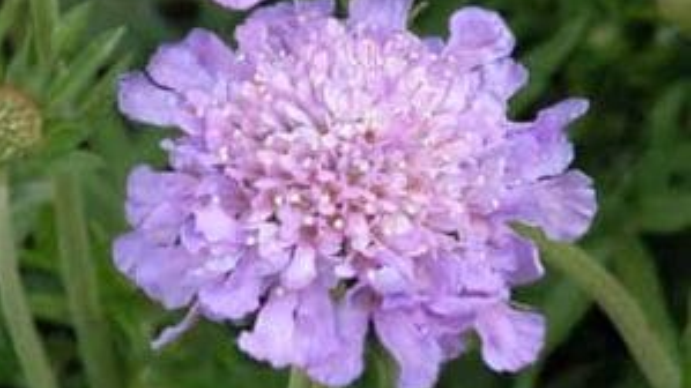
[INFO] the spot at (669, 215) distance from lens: 22.0 in
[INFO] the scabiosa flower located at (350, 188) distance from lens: 16.1 in
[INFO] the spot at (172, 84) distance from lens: 16.6 in
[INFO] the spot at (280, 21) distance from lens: 16.7 in
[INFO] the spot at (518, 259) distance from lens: 16.2 in
